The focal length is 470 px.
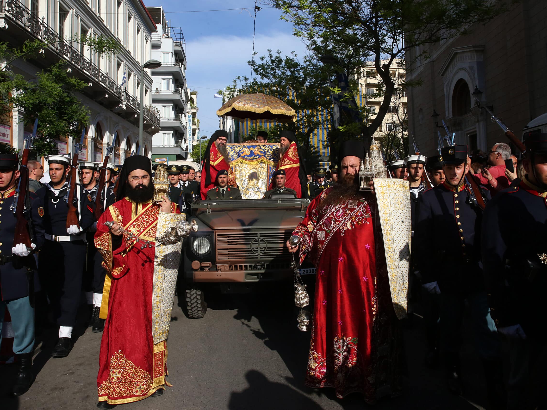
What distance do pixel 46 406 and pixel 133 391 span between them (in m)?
0.74

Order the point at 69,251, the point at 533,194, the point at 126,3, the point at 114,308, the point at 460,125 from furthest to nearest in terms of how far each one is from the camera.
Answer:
the point at 126,3 → the point at 460,125 → the point at 69,251 → the point at 114,308 → the point at 533,194

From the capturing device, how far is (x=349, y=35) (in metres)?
12.9

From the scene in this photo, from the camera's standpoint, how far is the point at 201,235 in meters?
6.15

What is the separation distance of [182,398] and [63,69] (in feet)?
62.3

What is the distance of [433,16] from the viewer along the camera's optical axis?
478 inches

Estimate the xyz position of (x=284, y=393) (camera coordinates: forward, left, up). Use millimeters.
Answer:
(3961, -97, -1595)

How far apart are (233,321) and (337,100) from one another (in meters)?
9.29

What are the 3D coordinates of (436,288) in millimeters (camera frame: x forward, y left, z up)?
(4084, -1422, -725)

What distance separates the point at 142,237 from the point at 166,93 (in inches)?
2014

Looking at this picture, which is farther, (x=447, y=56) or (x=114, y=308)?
(x=447, y=56)

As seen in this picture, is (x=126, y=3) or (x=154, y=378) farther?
(x=126, y=3)

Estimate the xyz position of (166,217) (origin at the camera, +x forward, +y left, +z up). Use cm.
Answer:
(388, 88, -10)

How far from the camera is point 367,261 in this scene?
375cm

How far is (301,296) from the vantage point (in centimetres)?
421

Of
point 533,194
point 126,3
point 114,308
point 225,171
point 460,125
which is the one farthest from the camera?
point 126,3

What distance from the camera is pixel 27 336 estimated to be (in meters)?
4.13

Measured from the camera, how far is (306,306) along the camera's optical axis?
167 inches

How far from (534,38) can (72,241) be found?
1698cm

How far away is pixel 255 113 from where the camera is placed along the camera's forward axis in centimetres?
1132

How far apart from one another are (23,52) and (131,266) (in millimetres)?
13743

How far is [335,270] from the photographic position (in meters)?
3.80

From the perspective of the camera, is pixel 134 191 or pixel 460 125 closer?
pixel 134 191
